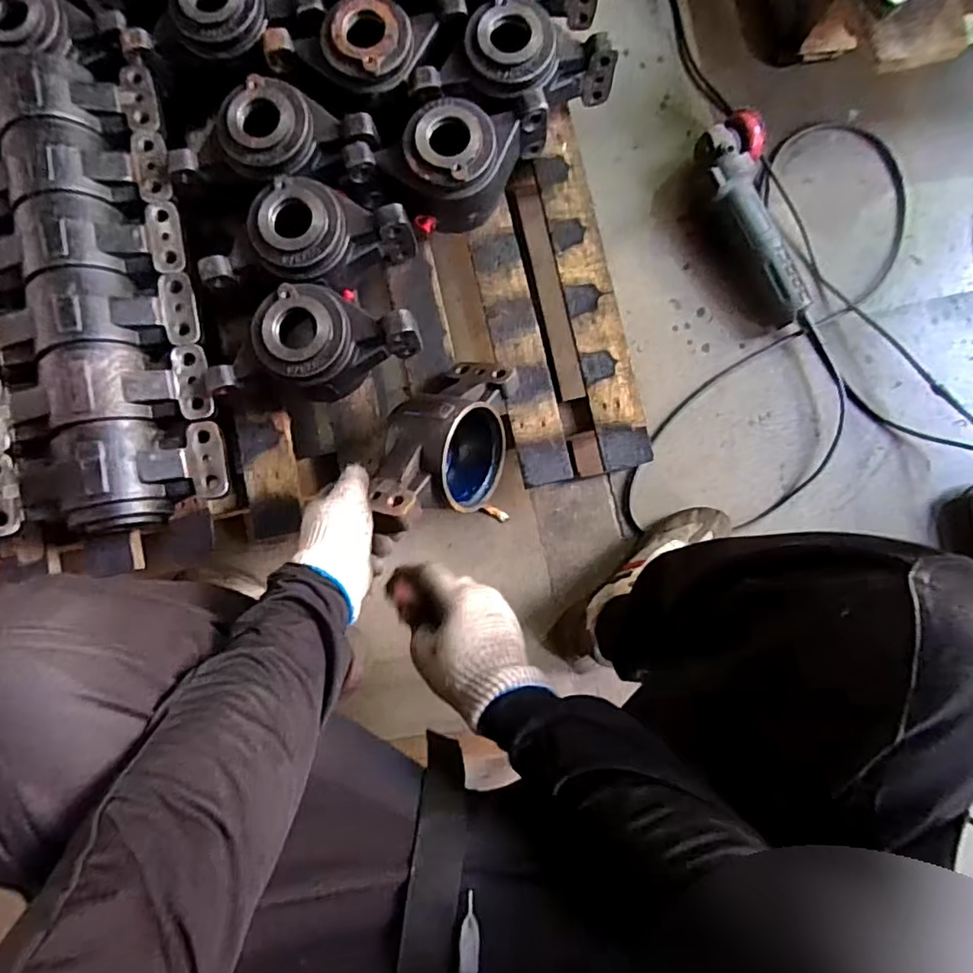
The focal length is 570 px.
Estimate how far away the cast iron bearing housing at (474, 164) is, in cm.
63.5
